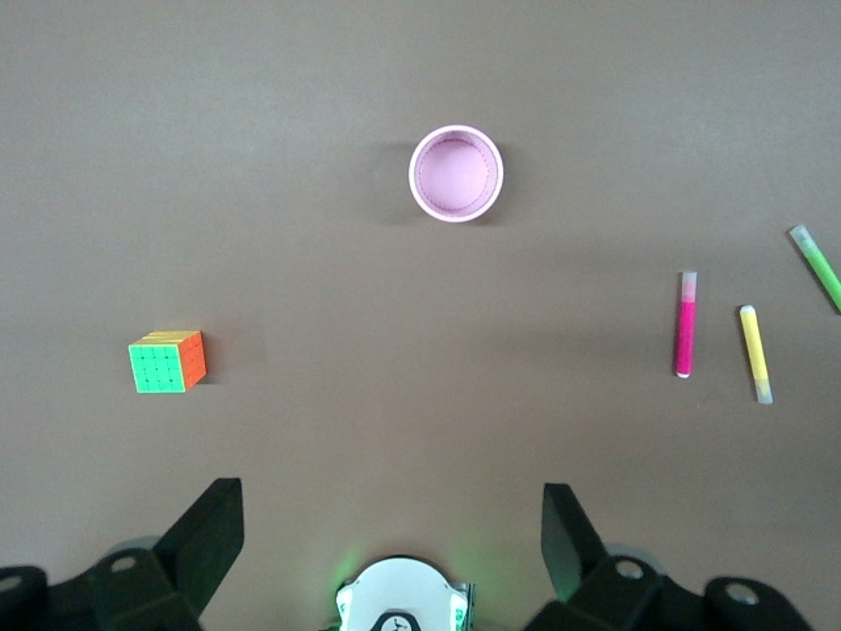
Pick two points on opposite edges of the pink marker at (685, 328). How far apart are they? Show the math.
Actual span ≈ 13.1 cm
Opposite edges: (683, 377), (689, 271)
Span in pixels = √((689 - 683)² + (377 - 271)²) = 106 px
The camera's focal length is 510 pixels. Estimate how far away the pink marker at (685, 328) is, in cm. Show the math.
Depth = focal length × actual span / span in pixels = 510 × 13.1 / 106 = 63.0 cm
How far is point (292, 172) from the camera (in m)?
0.583
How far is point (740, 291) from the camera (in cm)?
60.6
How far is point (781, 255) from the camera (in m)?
0.593
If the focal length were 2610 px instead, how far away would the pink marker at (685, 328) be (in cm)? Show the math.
Depth = focal length × actual span / span in pixels = 2610 × 13.1 / 106 = 322.6 cm
